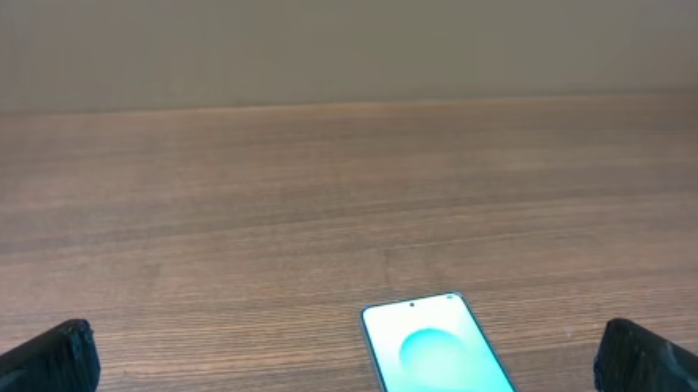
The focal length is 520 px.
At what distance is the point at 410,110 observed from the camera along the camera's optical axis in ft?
1.969

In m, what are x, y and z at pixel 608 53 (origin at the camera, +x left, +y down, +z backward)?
(-0.325, -0.179, -0.630)

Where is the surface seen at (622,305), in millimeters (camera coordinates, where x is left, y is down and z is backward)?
(-181, 72, -342)

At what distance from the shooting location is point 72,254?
1.250 feet

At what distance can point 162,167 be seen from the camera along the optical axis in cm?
48.7

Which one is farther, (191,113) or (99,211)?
(191,113)

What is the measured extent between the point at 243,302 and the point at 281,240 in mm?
66

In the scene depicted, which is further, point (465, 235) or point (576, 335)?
point (465, 235)

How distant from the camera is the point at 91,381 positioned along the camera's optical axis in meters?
0.095

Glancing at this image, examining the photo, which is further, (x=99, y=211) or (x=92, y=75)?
(x=92, y=75)

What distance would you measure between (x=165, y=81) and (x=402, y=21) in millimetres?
280

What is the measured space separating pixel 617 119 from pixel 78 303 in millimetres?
567

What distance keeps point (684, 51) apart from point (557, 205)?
1.238ft

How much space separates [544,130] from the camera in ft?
1.832

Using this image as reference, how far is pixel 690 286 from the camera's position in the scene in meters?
0.358

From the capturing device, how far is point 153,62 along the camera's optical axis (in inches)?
22.45

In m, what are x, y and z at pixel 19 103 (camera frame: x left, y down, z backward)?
(0.375, -0.105, -0.577)

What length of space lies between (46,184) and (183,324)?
234 millimetres

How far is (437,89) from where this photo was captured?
24.83 inches

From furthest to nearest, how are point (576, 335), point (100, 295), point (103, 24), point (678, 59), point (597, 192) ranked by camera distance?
point (678, 59), point (103, 24), point (597, 192), point (100, 295), point (576, 335)

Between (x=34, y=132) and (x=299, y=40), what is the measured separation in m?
0.302

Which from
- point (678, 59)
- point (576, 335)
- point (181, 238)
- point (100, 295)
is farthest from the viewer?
point (678, 59)

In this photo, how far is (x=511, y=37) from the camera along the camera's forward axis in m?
0.604
